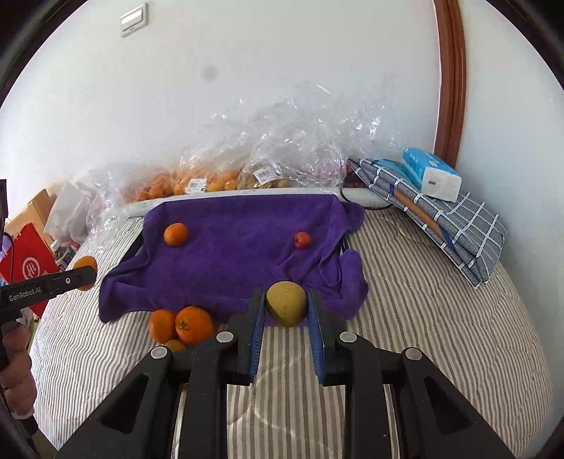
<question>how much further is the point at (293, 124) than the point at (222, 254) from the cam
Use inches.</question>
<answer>Approximately 3.7 in.</answer>
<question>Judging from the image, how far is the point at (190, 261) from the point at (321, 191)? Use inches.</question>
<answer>Approximately 9.4 in.</answer>
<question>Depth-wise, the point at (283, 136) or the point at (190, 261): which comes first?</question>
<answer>The point at (190, 261).</answer>
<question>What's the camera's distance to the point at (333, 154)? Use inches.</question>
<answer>Approximately 13.7 in.</answer>
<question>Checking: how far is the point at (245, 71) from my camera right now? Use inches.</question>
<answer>Approximately 14.5 in.</answer>
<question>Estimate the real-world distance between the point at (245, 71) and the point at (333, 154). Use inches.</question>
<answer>Approximately 11.2 in.</answer>
